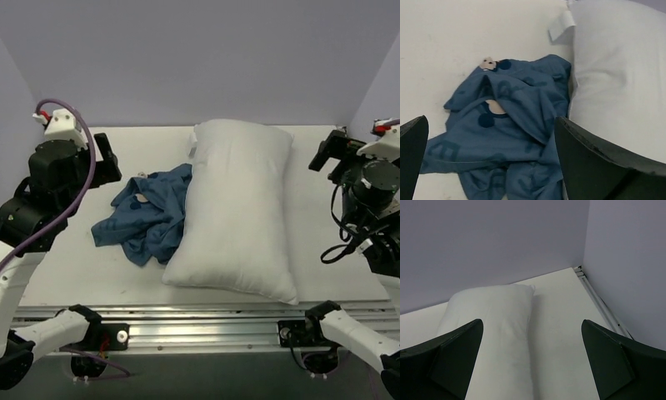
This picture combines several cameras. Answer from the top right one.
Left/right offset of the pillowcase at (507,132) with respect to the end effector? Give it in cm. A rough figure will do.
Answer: right 2 centimeters
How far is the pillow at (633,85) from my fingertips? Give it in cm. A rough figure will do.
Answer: 35 centimeters
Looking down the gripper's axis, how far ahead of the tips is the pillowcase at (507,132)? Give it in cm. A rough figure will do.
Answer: 15 centimeters
